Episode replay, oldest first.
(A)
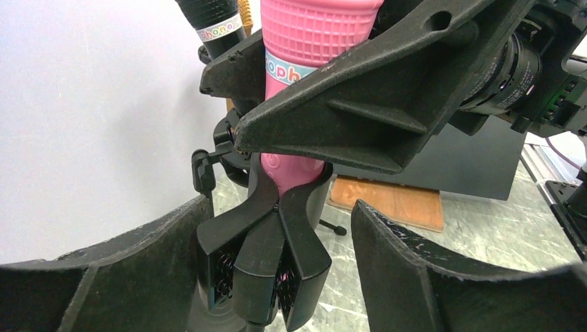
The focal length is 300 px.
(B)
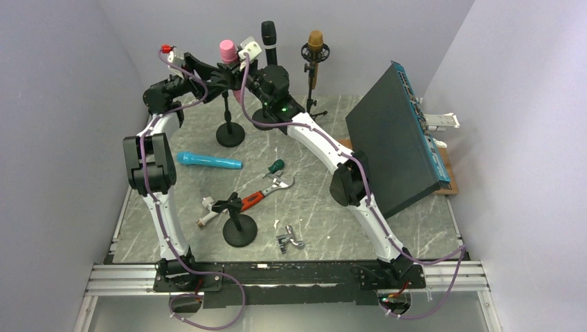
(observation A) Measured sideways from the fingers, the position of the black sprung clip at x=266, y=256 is 0.3 centimetres to the left.
